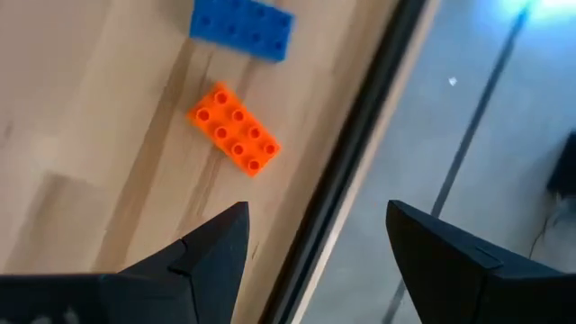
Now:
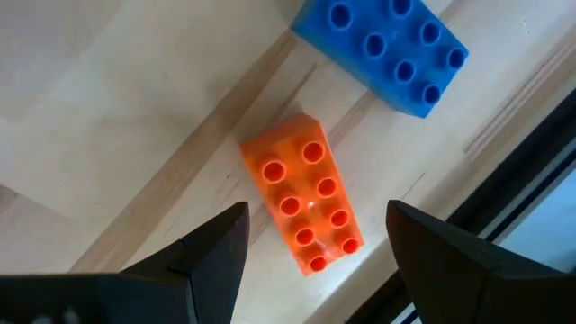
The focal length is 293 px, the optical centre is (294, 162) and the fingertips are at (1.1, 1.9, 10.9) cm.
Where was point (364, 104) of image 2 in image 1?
[252, 67]
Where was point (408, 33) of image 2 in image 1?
[249, 16]
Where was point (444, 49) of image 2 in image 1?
[274, 19]
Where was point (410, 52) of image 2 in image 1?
[255, 26]
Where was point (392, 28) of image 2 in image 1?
[239, 17]
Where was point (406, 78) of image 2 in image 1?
[258, 41]
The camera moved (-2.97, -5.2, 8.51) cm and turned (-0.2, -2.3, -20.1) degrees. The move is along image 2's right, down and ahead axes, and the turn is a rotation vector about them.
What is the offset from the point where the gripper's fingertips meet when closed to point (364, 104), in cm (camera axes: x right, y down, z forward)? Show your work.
Match in image 1: (252, 67)
Lens distortion: small
Corrected for the turn = (252, 67) rotated by (0.2, 2.3, 20.1) degrees = (299, 60)
Disparity in x = 299 − 364 = -65 px
Pixels from centre = 299 − 294 = 5 px
Depth = (focal length × move right − pixels from centre × move ahead) / disparity = (293 × (-2.97) − 5 × 8.51) / (-65) = (-870.21 − 42.55) / (-65) = -912.76 / (-65) = 14.0 cm
Right of the camera = (x − centre x) × depth / focal length = (364 − 294) × 14.0 / 293 = 3.3 cm
Down from the camera = (y − centre y) × depth / focal length = (104 − 162) × 14.0 / 293 = -2.8 cm
Offset = (right, down, depth) − fingertips = (3.3, -2.8, 14.0) − (1.1, 1.9, 10.9) = (2.2, -4.7, 3.1) cm
Between the fingers? no
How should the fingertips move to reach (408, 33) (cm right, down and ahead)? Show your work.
Match in image 1: (249, 16)
Lens distortion: small
Corrected for the turn = (249, 16) rotated by (0.2, 2.3, 20.1) degrees = (314, 10)
Disparity in x = 314 − 408 = -94 px
Pixels from centre = 314 − 294 = 20 px
Depth = (focal length × move right − pixels from centre × move ahead) / disparity = (293 × (-2.97) − 20 × 8.51) / (-94) = (-870.21 − 170.2) / (-94) = -1040.41 / (-94) = 11.1 cm
Right of the camera = (x − centre x) × depth / focal length = (408 − 294) × 11.1 / 293 = 4.3 cm
Down from the camera = (y − centre y) × depth / focal length = (33 − 162) × 11.1 / 293 = -4.9 cm
Offset = (right, down, depth) − fingertips = (4.3, -4.9, 11.1) − (1.1, 1.9, 10.9) = (3.2, -6.8, 0.2) cm
Between the fingers? no
